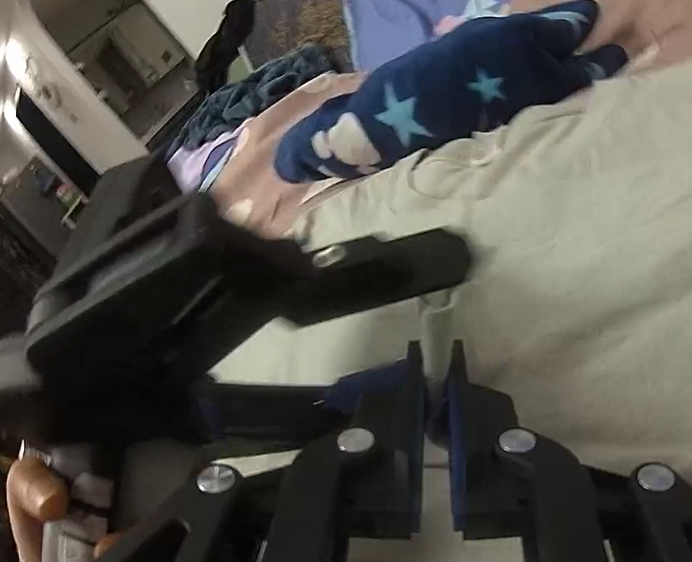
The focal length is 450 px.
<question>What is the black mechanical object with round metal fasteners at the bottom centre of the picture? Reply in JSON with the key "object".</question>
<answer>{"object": "gripper jaws"}</answer>
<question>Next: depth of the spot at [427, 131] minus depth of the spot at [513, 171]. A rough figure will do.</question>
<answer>around 13cm</answer>
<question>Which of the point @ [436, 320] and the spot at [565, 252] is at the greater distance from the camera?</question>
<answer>the spot at [565, 252]</answer>
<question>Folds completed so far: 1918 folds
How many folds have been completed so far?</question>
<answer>1918 folds</answer>
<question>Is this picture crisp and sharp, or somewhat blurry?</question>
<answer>Somewhat blurry</answer>
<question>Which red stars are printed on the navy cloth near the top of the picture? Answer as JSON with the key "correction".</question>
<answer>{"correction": "The stars on the navy cloth are light blue or teal, not red."}</answer>
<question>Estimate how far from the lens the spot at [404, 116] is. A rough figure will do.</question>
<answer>around 36cm</answer>
